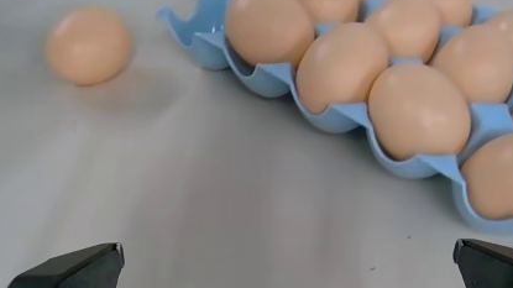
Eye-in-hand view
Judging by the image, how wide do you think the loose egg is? 0.048 meters.
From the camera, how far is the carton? 0.217 meters.
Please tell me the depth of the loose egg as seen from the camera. 0.263 meters.
